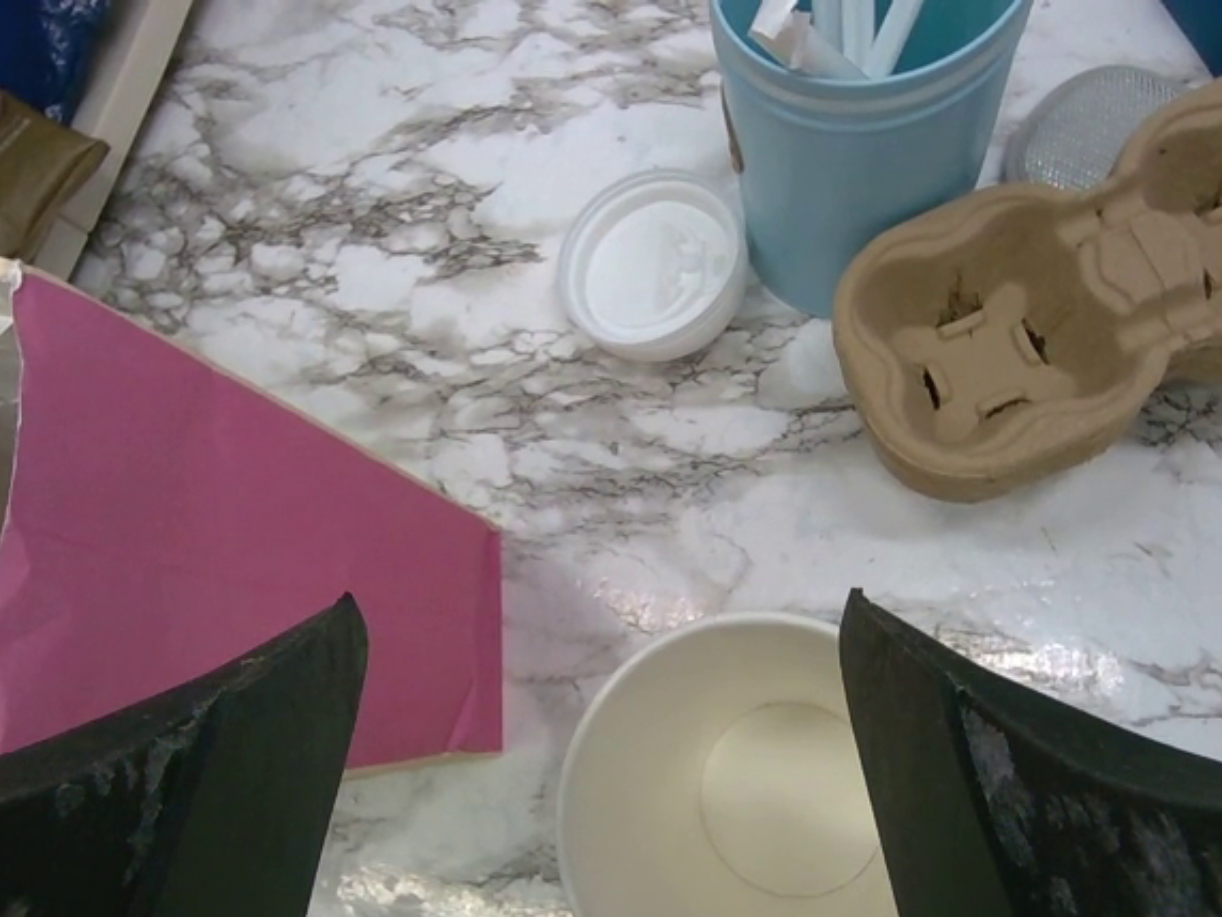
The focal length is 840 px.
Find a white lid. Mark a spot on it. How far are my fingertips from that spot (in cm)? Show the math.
Where the fingertips would meet: at (599, 628), depth: about 14.9 cm
White lid: at (654, 255), depth: about 41.1 cm
Forward = object depth - fingertip depth = 41.1 - 14.9 = 26.2 cm
Right of the fingertips: about 1.6 cm
Down from the fingertips: about -14.8 cm
Distance = sqrt(forward^2 + right^2 + down^2) = sqrt(26.2^2 + 1.6^2 + (-14.8)^2) = 30.1 cm
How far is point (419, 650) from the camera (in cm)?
31.2
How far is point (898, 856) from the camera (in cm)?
12.0
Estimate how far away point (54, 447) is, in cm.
16.0
